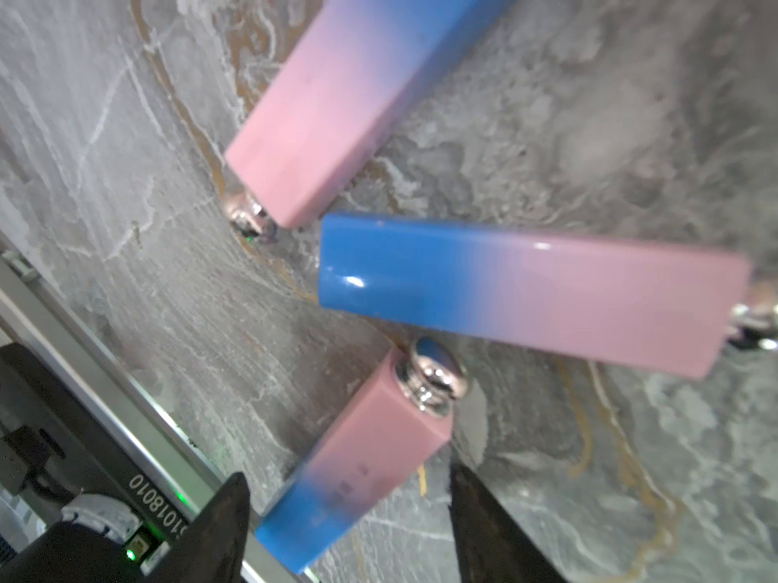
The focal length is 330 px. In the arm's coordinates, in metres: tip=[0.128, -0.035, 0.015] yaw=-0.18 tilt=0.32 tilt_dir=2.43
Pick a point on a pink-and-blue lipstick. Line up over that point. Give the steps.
Pink-and-blue lipstick: pixel (372, 434)
Where the gripper would land: (350, 482)
Error right in the image ~ 0.008 m
Error up in the image ~ 0.026 m
Image right, in the arm's axes = (cos(yaw), sin(yaw)) = (cos(-0.18), sin(-0.18)) = (0.984, -0.179)
Image up, in the arm's axes = (-sin(yaw), cos(yaw)) = (0.179, 0.984)
Move = error right * image right + error up * image up = 0.008 * (0.984, -0.179) + 0.026 * (0.179, 0.984) = (0.013, 0.024) m
Goal = tip + move = (0.128, -0.035) + (0.013, 0.024) = (0.141, -0.011) m
Length of the move = sqrt(0.013**2 + 0.024**2) = 0.027 m
Lined up already (within 0.02 m)? 0.027 >= 0.02, so no
